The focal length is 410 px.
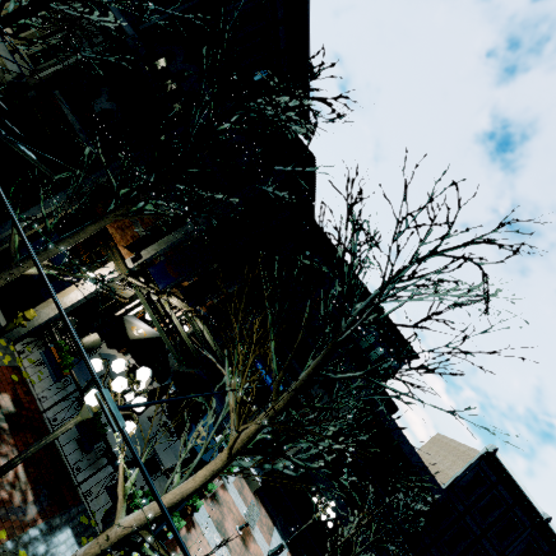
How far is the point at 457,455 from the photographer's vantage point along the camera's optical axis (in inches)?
1330

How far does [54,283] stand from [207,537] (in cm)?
1074

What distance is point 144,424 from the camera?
54.6 feet

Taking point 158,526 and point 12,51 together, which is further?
point 12,51

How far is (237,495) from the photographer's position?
2146 cm

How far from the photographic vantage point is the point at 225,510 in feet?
61.8

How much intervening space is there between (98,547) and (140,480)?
22.7ft

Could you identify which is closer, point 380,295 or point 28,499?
point 380,295

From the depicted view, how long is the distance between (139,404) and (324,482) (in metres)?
28.1

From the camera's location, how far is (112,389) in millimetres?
7400

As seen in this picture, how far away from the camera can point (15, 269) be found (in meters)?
9.12

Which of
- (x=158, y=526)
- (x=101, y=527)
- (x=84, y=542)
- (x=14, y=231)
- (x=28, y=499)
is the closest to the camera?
(x=14, y=231)

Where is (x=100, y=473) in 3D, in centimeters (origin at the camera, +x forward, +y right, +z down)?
(1221, -463, 511)

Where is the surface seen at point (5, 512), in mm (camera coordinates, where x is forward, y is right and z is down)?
(8841, -4995, 4283)

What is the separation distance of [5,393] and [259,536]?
582 inches

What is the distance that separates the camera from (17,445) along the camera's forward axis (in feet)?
33.1

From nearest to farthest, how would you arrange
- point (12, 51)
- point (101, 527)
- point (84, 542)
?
1. point (84, 542)
2. point (101, 527)
3. point (12, 51)

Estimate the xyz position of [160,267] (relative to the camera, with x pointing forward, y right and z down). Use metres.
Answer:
(12.24, -3.30, -0.40)

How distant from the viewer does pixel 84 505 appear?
10903mm

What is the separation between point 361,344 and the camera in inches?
1089

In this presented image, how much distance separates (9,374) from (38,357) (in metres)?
1.56

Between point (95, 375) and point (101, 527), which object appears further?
point (101, 527)

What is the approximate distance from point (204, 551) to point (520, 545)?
2366 cm
